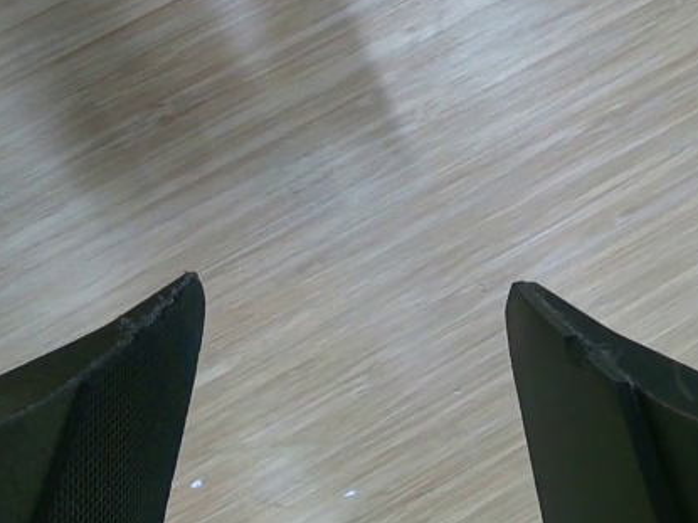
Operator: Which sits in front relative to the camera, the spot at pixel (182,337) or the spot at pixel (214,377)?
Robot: The spot at pixel (182,337).
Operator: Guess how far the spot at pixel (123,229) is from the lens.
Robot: 17.4 cm.
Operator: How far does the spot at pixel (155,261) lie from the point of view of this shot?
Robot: 18.2 cm.
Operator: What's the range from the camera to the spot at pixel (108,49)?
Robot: 15.0 cm.
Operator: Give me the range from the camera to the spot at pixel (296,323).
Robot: 20.7 cm.
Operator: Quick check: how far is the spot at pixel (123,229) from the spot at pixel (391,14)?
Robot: 8.9 cm.
